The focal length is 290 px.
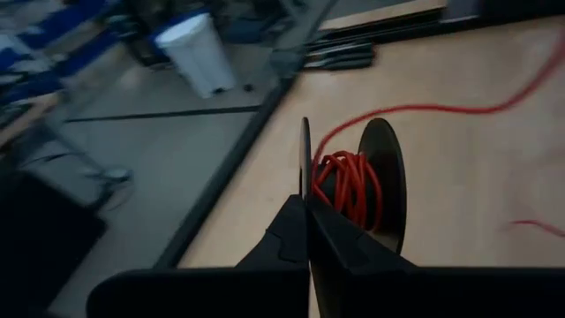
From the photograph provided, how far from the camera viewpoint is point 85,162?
2316 millimetres

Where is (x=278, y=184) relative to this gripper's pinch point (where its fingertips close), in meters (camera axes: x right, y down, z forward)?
(-0.019, 0.015, 0.324)

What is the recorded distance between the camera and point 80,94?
4282 millimetres

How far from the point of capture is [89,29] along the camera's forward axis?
13.420 feet

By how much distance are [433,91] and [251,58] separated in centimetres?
265.2

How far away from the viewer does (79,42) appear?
4088mm

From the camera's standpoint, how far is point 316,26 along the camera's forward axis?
9.102 ft

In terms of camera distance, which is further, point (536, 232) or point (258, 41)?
point (258, 41)

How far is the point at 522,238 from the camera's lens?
0.26m

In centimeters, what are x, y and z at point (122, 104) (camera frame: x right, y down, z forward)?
(-199.5, -69.9, 349.2)

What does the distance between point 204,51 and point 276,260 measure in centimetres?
251.9

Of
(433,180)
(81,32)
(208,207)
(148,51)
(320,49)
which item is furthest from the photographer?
(81,32)

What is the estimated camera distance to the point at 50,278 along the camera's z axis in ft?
5.23

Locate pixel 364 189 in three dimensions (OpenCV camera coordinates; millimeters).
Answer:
(34, 12, 121)

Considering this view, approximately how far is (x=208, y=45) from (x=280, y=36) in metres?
0.67

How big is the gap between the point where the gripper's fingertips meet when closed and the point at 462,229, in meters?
0.25

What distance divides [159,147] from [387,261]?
100.55 inches

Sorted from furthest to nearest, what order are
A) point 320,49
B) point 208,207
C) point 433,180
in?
point 320,49 → point 208,207 → point 433,180

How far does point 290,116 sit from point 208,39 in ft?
6.77

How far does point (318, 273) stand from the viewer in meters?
0.09

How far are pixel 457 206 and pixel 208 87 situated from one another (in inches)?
99.39

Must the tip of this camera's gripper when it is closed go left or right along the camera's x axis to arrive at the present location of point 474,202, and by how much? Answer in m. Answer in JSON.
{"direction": "right", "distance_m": 0.192}

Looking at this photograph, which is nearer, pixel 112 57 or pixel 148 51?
pixel 148 51

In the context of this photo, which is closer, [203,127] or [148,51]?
[203,127]

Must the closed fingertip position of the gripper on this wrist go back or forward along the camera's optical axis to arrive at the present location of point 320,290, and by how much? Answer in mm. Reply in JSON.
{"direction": "back", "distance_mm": 23}

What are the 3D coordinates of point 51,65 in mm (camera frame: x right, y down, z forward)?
(-3277, -1346, 3976)

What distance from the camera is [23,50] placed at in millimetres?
3754
